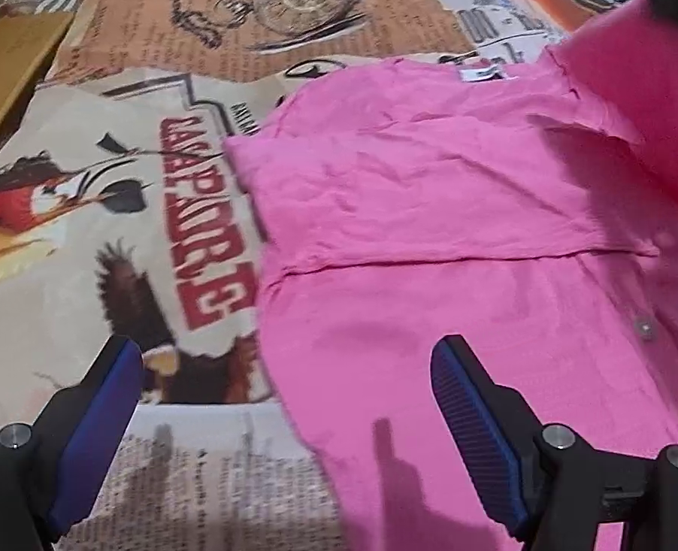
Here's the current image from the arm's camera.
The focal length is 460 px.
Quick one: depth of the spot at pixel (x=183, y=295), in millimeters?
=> Looks like 204 mm.
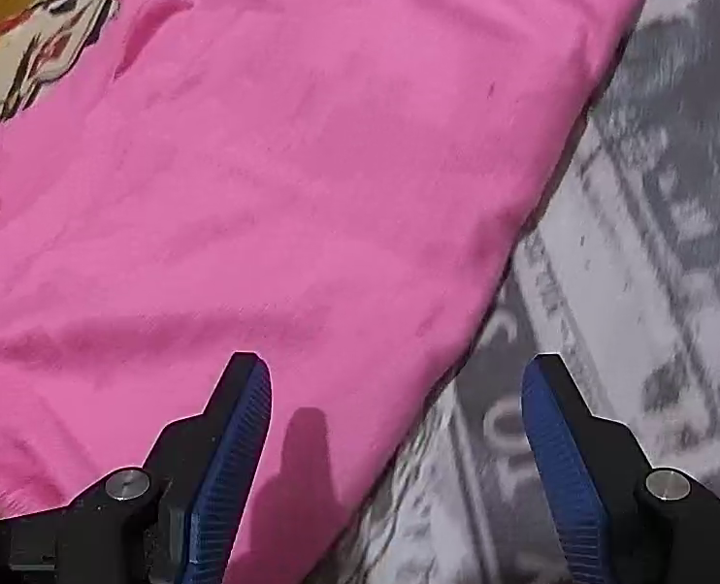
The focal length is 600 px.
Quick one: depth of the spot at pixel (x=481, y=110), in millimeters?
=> Looks like 173 mm.
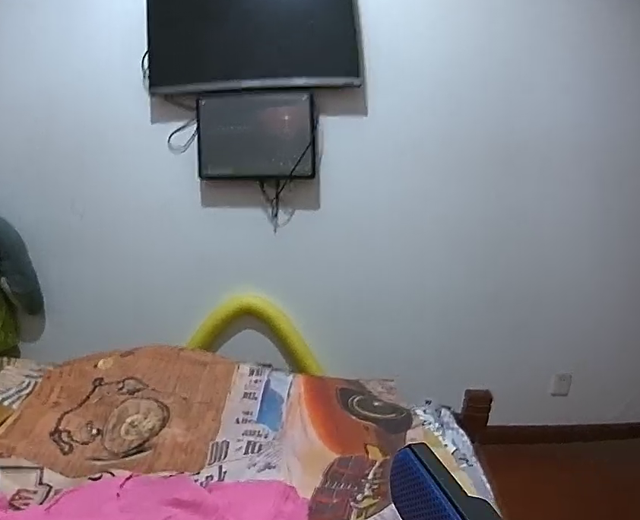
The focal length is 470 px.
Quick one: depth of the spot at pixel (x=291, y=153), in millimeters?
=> Looks like 1514 mm.
